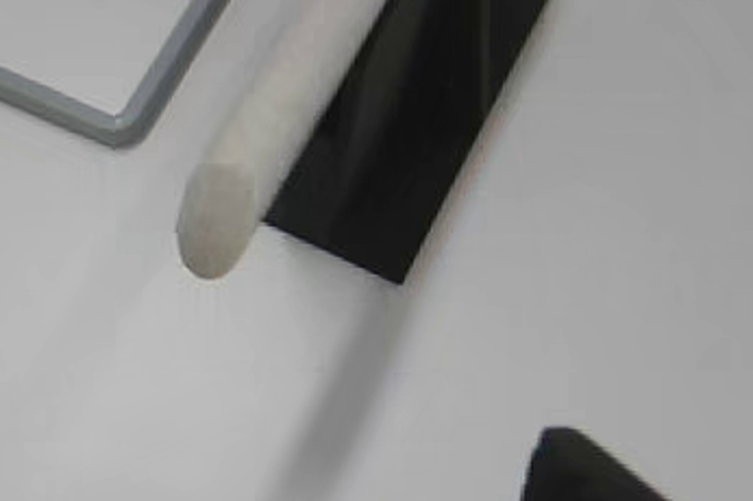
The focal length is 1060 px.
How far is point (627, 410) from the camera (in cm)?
37.1
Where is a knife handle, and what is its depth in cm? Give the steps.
Location: (307, 68)
Edge pixels: (275, 44), (341, 82)
Size in pixels = sqrt((341 - 275)^2 + (82 - 44)^2) = 76 px
Actual size ≈ 1.8 cm
Depth = focal length * actual size / size in pixels = 1060 * 1.8 / 76 = 25.1 cm
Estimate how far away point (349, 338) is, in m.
0.380
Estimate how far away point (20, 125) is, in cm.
41.3
